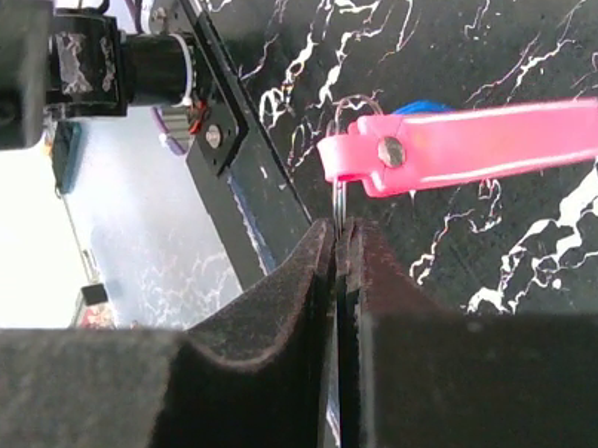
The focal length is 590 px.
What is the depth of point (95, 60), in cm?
43.3
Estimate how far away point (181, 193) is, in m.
0.579
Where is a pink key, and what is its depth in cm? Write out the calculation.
Pixel: (417, 152)
Edge pixels: (460, 111), (465, 181)
Apparent span = sqrt((465 - 460)**2 + (181 - 111)**2) = 70 px
Actual span ~ 1.8 cm
Depth = focal length * actual span / apparent span = 590 * 1.8 / 70 = 15.2 cm
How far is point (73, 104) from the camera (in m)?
0.423
